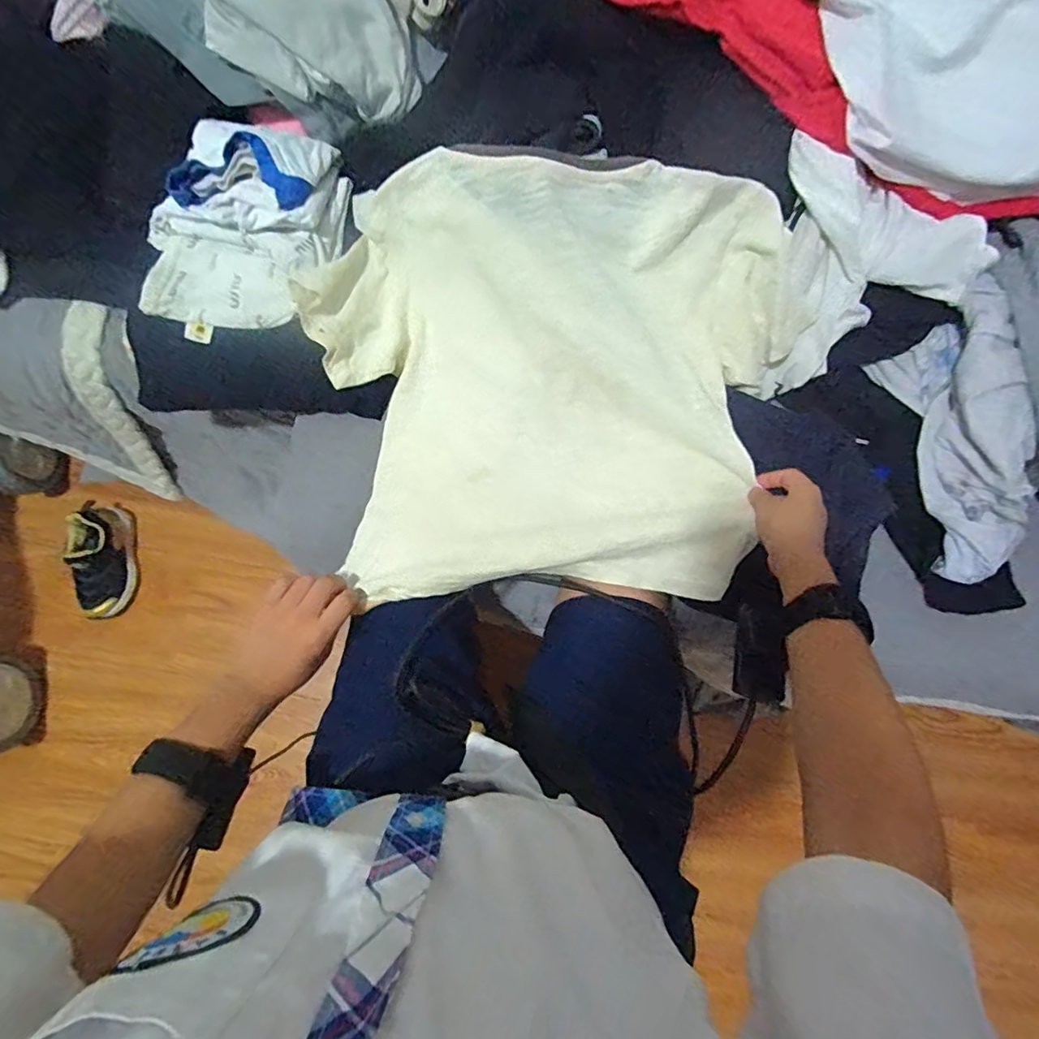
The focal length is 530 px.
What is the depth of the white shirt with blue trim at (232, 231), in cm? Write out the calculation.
Opposite edges: (206, 119), (206, 343)
True size across the view ≈ 21.6 cm
Size in the image = 343 - 119 = 224 px
Depth = focal length * true size / size in the image = 530 * 21.6 / 224 = 51.1 cm
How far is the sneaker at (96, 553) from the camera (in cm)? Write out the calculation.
Opposite edges: (93, 501), (102, 620)
True size across the view ≈ 19.7 cm
Size in the image = sqrt((102 - 93)^2 + (620 - 501)^2) = 119 px
Depth = focal length * true size / size in the image = 530 * 19.7 / 119 = 87.7 cm
